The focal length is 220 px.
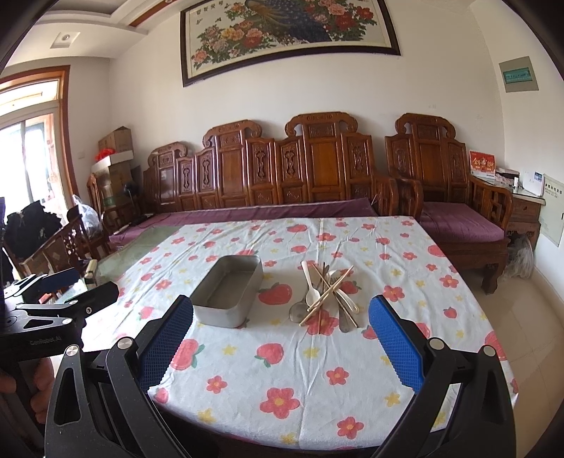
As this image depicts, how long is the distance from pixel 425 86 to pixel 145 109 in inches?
100.70

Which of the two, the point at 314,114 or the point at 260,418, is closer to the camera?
the point at 260,418

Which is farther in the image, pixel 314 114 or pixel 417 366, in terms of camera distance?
pixel 314 114

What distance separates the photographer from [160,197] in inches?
73.24

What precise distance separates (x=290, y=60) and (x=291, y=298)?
165.8cm

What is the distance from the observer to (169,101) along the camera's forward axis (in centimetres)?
155.1

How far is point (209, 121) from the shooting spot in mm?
1573

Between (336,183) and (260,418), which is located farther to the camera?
(336,183)

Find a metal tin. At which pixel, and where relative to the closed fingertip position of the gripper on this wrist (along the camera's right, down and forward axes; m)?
(229, 291), offset (-0.129, 0.098, 0.396)

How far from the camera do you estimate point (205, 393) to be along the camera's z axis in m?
0.270

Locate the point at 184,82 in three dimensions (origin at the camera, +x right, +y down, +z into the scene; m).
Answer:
(-0.861, -1.387, 1.436)

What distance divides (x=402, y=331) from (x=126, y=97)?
2.854 meters

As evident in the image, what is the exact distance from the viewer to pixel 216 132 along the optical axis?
1567 mm

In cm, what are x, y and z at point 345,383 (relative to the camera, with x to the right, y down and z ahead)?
(10.1, 22.5, 27.0)

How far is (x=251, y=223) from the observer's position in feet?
3.102

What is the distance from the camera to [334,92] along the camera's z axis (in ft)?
4.209

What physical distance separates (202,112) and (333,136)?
43.99 inches

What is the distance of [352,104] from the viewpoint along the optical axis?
4.228 ft
